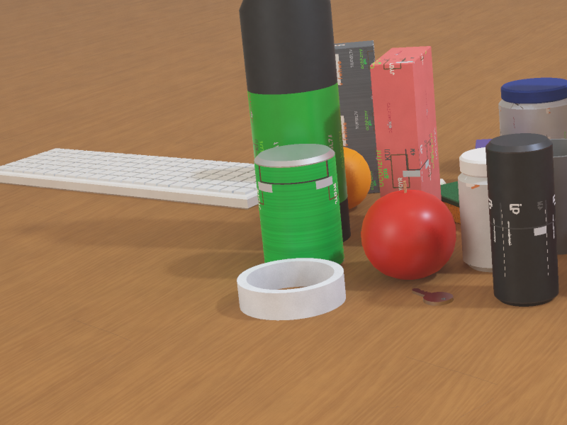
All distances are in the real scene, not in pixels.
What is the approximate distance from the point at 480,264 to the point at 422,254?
6.4 centimetres

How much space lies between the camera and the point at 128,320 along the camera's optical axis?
111.9cm

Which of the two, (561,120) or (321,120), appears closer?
(321,120)

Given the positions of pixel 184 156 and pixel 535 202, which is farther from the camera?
pixel 184 156

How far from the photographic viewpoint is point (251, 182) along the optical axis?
1.478m

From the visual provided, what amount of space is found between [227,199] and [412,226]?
37.6 centimetres

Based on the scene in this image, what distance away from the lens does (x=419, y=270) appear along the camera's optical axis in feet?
3.682

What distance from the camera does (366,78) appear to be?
1410mm

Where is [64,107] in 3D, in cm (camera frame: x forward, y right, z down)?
(216.9, -36.4, -17.5)

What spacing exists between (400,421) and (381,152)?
1.322 ft

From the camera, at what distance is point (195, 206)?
1466 mm

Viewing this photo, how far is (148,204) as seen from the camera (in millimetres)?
1495

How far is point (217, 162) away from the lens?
159.0 cm

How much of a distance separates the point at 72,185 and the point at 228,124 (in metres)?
0.369

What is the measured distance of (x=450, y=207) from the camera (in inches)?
51.39

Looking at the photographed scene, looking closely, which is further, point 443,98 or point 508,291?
point 443,98

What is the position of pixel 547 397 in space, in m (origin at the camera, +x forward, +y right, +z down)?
(0.886, 0.179, 0.126)
